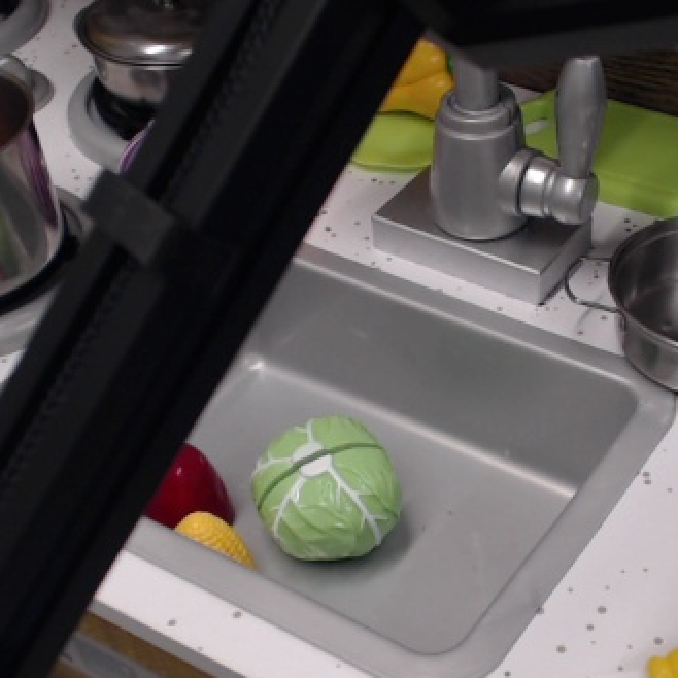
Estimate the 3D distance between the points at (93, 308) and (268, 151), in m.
0.03
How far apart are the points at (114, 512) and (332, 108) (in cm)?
6.9
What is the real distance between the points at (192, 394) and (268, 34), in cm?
5.4
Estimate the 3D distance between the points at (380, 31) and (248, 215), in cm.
3.2
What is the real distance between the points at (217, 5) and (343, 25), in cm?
2.0
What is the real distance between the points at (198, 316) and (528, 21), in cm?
6.3
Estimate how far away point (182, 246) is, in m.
0.17
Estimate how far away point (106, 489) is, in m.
0.19
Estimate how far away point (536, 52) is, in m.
0.18
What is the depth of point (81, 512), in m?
0.18
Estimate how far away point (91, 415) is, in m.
0.18
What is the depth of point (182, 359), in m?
0.18
